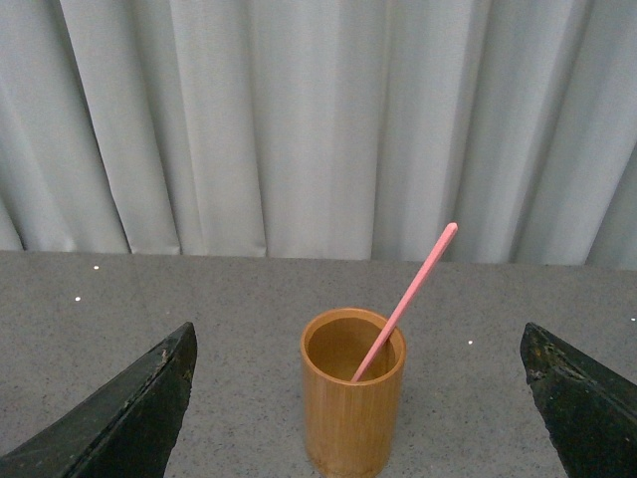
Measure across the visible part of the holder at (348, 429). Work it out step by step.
Real size ≈ 7.4 cm
Opposite edges: (304, 392), (399, 392)
Size in pixels = 399 − 304 = 95 px
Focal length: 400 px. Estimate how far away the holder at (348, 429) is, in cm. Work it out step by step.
Distance from the camera = focal length × real size / size in pixels = 400 × 7.4 / 95 = 31.2 cm
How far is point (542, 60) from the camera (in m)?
0.500
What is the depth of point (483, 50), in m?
0.524
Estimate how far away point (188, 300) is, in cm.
54.7
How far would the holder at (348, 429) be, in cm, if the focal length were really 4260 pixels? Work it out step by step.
Distance from the camera = focal length × real size / size in pixels = 4260 × 7.4 / 95 = 331.8 cm
